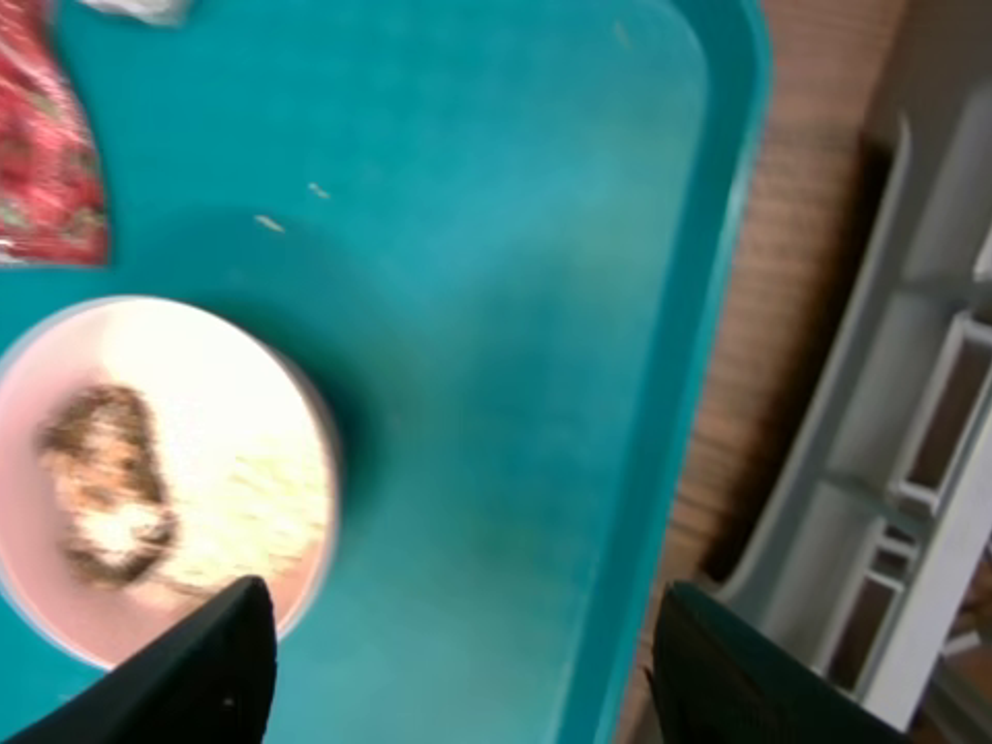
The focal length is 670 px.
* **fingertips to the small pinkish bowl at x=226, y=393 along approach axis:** 13.4 cm
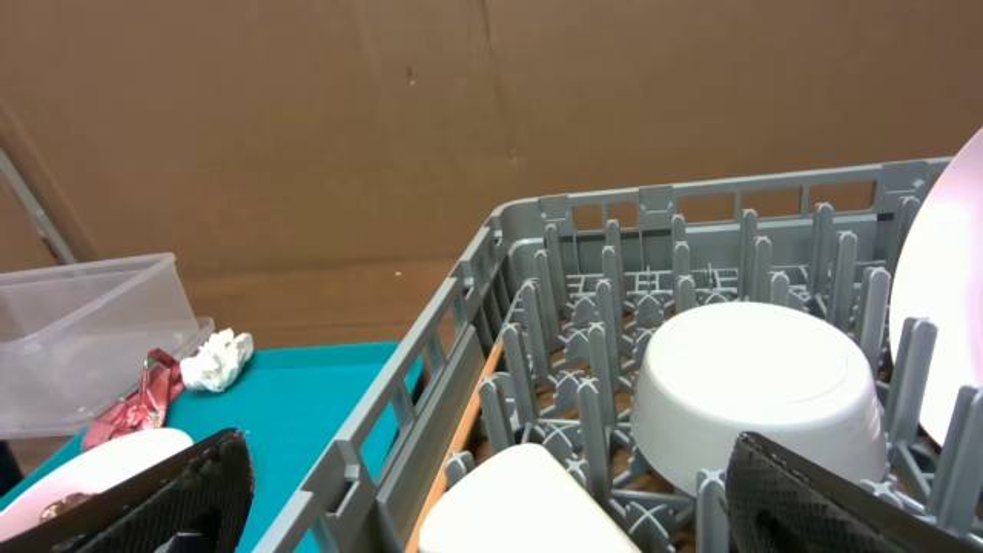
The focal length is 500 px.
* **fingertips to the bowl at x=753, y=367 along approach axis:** 11.8 cm
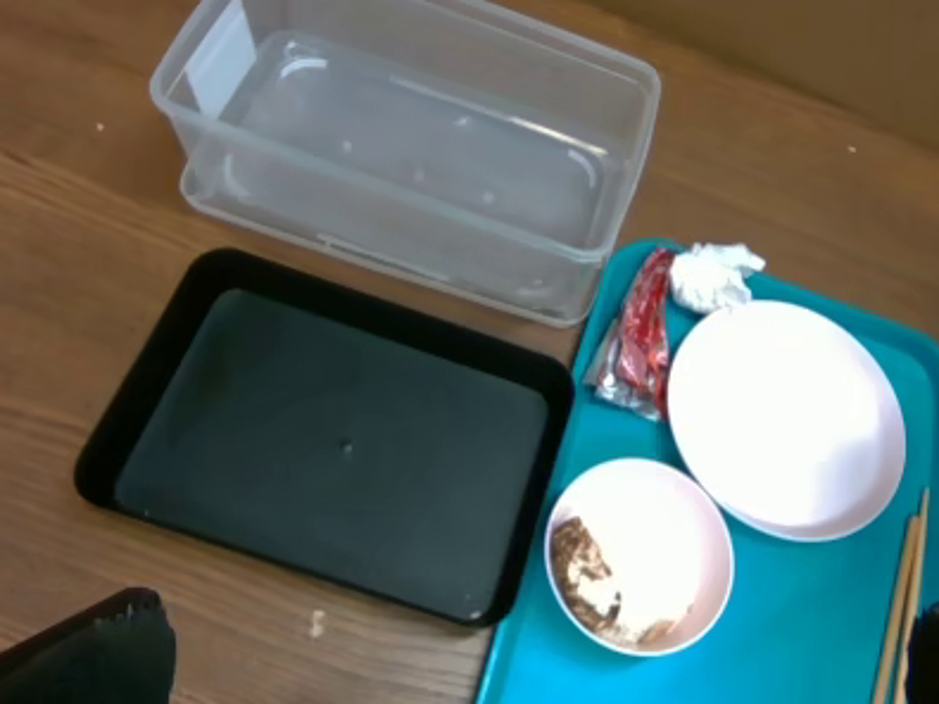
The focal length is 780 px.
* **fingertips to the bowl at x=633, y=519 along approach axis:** 34.2 cm
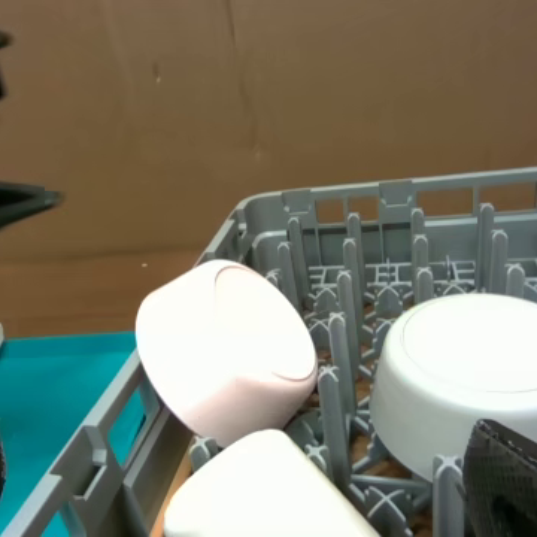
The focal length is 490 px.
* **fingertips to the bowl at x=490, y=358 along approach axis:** 11.7 cm
